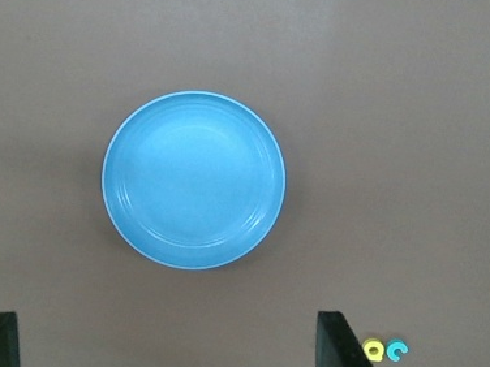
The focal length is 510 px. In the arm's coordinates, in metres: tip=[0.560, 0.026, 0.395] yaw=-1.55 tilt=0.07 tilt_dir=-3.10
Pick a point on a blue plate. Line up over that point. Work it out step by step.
Blue plate: pixel (192, 181)
Spot straight below the gripper: (191, 132)
Gap right in the picture ~ 0.000 m
Gap up in the picture ~ -0.056 m
Picture right, in the arm's axes = (cos(yaw), sin(yaw)) = (cos(-1.55), sin(-1.55)) = (0.021, -1.000)
Picture up, in the arm's axes = (-sin(yaw), cos(yaw)) = (1.000, 0.021)
Move = gap right * picture right + gap up * picture up = 0.000 * (0.021, -1.000) + (-0.056) * (1.000, 0.021) = (-0.056, -0.001) m
New position = tip + move = (0.560, 0.026) + (-0.056, -0.001) = (0.504, 0.025) m
Distance to move = sqrt((-0.056)**2 + (-0.001)**2) = 0.056 m
Lined up already (within 0.02 m)? 0.056 >= 0.02, so no
